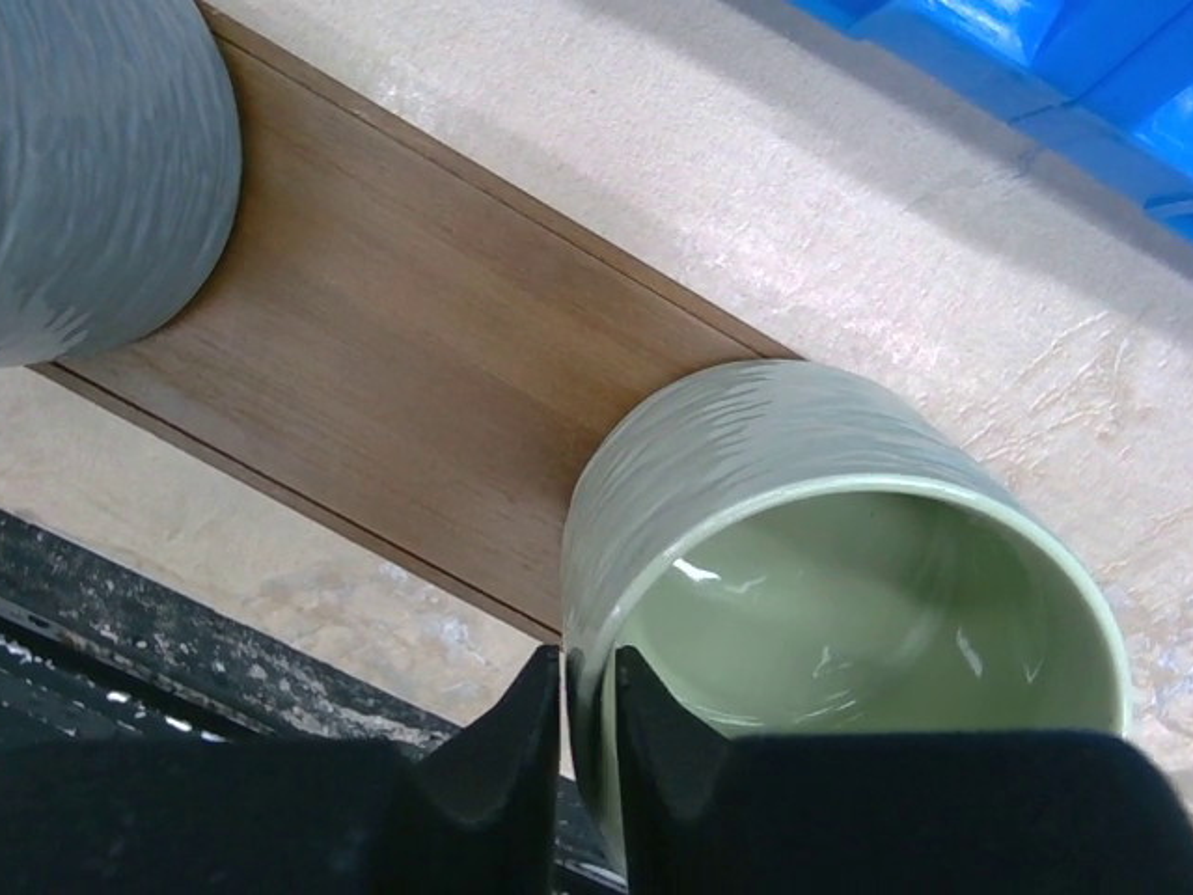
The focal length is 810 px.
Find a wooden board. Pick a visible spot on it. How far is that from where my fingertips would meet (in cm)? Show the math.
Where the fingertips would meet: at (588, 657), depth: about 14.6 cm
Wooden board: at (420, 344), depth: about 20.4 cm
Ahead = object depth - fingertip depth = 20.4 - 14.6 = 5.8 cm
Right of the fingertips: about -4.3 cm
Down from the fingertips: about -6.5 cm
Total distance = sqrt(ahead^2 + right^2 + down^2) = sqrt(5.8^2 + (-4.3)^2 + (-6.5)^2) = 9.7 cm
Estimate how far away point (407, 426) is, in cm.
21.0
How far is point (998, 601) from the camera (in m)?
0.178
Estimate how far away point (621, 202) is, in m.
0.219
